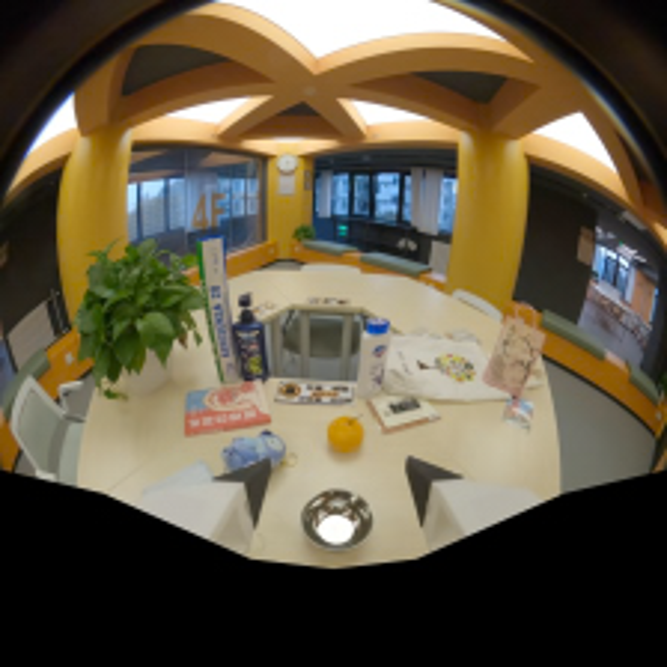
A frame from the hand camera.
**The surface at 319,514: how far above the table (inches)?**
1.0 inches

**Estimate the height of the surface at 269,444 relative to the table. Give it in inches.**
2.7 inches

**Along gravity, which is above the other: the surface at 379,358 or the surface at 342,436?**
the surface at 379,358

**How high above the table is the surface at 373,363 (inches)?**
4.1 inches

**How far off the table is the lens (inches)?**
17.6 inches

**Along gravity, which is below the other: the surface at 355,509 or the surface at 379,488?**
the surface at 379,488

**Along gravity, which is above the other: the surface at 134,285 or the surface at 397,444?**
the surface at 134,285

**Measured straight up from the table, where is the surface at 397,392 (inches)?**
0.6 inches

